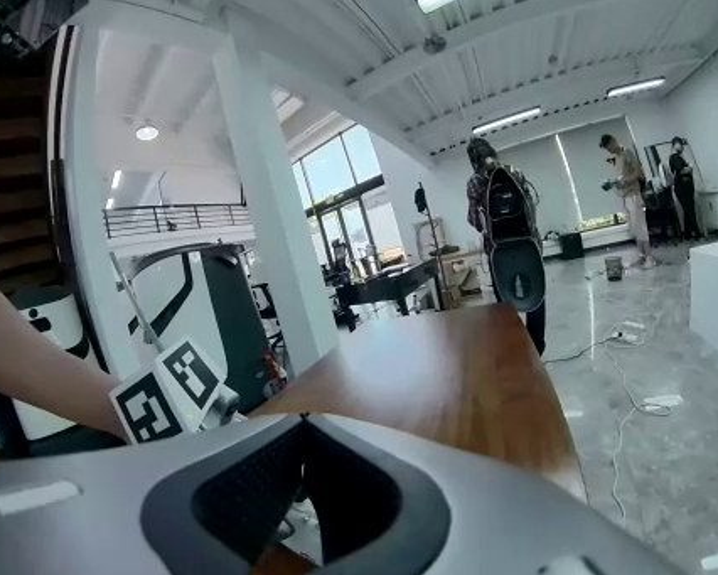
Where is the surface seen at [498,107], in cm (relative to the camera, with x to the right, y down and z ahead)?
(226.1, -273.4, 338.4)

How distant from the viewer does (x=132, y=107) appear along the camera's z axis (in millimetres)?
3221

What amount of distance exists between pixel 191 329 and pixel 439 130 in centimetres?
459.5

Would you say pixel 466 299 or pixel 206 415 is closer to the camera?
pixel 206 415

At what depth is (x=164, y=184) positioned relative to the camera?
534.8cm

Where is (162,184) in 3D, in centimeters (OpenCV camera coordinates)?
(-516.7, -287.3, 531.7)

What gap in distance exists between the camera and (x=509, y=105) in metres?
3.338

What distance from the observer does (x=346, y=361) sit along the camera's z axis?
0.746 metres

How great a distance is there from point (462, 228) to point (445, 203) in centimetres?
68.5

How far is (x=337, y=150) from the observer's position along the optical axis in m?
6.545

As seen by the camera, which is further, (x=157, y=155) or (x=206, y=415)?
(x=157, y=155)

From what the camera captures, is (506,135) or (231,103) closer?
(231,103)

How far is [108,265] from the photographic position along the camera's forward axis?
2.210 ft

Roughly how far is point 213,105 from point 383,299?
590.3 cm

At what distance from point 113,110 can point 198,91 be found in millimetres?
1811

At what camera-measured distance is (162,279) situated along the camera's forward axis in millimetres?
1089

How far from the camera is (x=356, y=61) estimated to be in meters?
2.119

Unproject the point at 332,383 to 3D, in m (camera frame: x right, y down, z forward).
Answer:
(-0.061, 0.246, 0.628)

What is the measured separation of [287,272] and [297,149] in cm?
718.8

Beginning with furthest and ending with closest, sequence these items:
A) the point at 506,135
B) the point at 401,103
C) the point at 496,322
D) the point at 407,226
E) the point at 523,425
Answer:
the point at 407,226
the point at 506,135
the point at 401,103
the point at 496,322
the point at 523,425

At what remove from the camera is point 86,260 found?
0.605 metres

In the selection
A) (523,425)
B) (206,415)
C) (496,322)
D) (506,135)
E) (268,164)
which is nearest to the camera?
(206,415)

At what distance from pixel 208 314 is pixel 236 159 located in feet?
3.022
